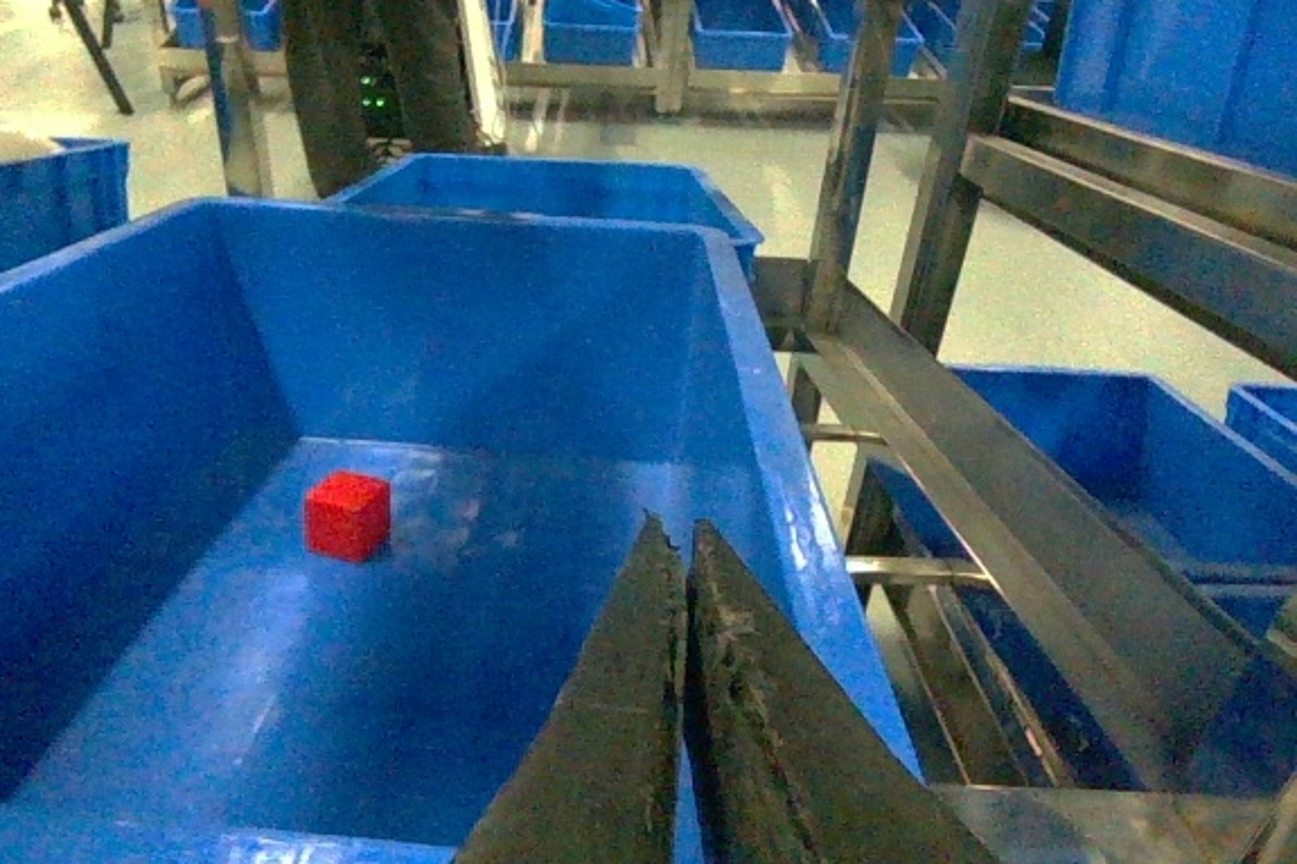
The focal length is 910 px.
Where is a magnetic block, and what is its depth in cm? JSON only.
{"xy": [350, 515], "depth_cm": 50.2}
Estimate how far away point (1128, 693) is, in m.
0.464
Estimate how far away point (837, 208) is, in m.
1.010
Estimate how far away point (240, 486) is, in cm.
58.5
